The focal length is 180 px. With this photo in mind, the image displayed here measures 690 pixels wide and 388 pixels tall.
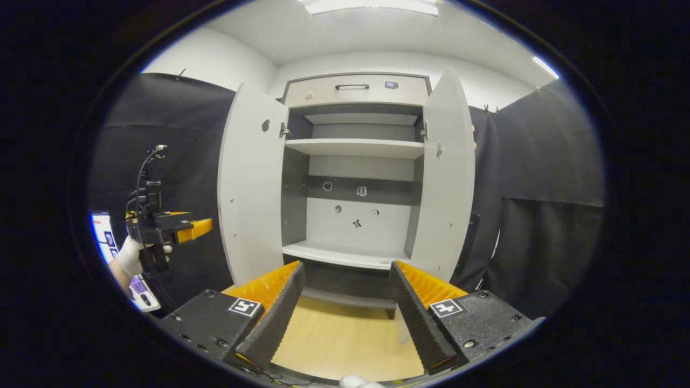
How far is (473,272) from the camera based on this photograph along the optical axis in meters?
0.93

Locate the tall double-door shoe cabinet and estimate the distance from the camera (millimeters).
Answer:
[353, 177], 858 millimeters

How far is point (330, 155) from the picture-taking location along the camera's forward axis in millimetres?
854

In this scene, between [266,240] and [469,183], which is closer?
[469,183]

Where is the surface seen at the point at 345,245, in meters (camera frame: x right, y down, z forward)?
(-0.005, 0.286, 0.888)

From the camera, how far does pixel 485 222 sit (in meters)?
0.90

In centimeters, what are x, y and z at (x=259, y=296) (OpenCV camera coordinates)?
(-5.6, 7.2, 8.4)

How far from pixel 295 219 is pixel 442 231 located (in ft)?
2.08

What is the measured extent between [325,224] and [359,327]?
622mm

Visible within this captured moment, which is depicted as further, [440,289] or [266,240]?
[266,240]

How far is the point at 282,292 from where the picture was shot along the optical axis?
95 mm

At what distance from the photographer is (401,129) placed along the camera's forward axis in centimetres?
73.6

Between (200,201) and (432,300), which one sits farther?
(200,201)

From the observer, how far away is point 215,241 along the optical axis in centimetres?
89.4

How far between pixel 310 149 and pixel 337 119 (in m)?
0.22

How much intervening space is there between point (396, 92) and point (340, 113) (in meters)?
0.25

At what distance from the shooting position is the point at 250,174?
0.43m

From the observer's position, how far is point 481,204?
90.3 cm
